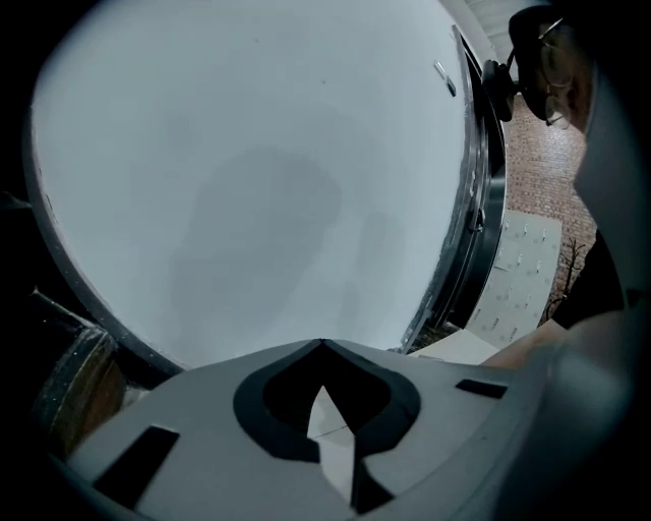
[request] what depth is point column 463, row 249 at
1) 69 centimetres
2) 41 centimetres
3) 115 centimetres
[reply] 3
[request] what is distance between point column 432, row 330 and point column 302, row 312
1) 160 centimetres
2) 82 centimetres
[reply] 1
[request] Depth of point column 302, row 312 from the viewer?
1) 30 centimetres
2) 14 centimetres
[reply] 1
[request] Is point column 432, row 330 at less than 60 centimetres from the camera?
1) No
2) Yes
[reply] 1
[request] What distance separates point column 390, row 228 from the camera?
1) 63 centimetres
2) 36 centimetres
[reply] 2
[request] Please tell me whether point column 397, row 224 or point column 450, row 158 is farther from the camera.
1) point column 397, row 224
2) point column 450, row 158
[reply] 2
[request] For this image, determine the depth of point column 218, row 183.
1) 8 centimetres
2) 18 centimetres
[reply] 2
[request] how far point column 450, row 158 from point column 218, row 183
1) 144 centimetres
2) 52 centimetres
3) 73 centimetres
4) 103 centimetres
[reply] 3
